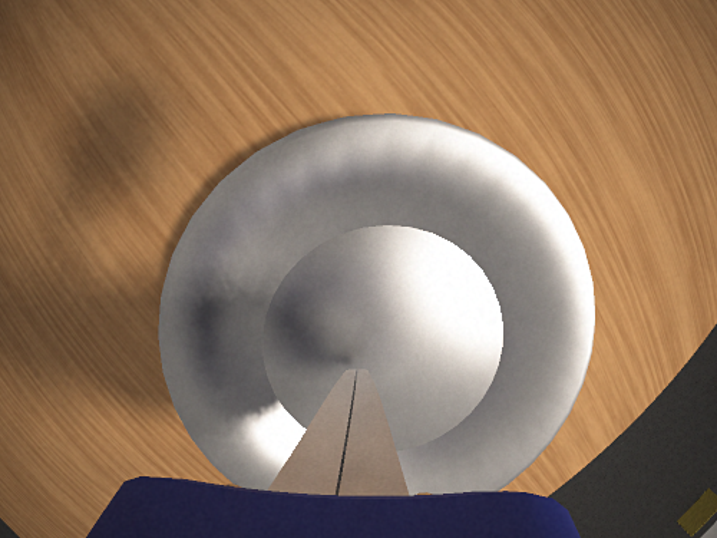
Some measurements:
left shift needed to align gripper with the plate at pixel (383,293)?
no
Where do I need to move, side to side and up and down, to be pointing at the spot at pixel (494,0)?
63 mm right / 169 mm up
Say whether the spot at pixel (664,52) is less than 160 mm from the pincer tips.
no
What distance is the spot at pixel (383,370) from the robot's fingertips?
16 mm
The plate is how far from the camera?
146 mm
